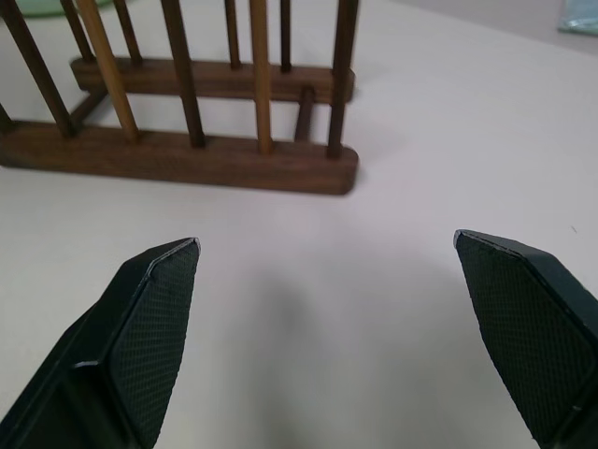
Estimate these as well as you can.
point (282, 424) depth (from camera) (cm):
12.3
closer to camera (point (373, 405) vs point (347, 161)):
point (373, 405)
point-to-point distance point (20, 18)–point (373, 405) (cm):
22.1
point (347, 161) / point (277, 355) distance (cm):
10.7
